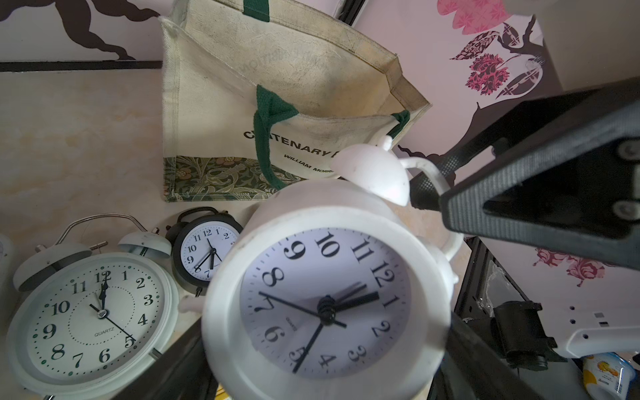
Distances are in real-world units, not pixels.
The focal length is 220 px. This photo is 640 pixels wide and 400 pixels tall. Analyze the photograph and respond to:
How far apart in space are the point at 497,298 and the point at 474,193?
0.679 m

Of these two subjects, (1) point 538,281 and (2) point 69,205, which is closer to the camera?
(2) point 69,205

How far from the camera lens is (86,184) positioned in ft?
0.899

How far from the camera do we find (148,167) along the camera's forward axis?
32.0 centimetres

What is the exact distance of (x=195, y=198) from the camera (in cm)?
32.4

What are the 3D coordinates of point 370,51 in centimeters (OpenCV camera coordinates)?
(7.9, -21.6, 36.8)

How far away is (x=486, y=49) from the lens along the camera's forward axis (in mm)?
533

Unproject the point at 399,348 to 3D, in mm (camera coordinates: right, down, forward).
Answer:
(28, 53, 80)

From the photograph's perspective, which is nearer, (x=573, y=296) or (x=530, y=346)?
(x=530, y=346)

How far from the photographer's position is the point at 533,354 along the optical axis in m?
0.349

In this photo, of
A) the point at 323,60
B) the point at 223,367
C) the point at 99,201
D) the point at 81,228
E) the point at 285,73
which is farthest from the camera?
the point at 323,60

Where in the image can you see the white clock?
[326, 301]

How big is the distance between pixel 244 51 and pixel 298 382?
0.323 meters

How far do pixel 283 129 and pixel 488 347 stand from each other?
7.71 inches

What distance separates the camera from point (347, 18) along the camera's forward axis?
0.695 metres

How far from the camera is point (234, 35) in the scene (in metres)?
0.265

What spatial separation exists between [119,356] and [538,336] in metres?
0.547

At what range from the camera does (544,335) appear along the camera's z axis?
13.78 inches
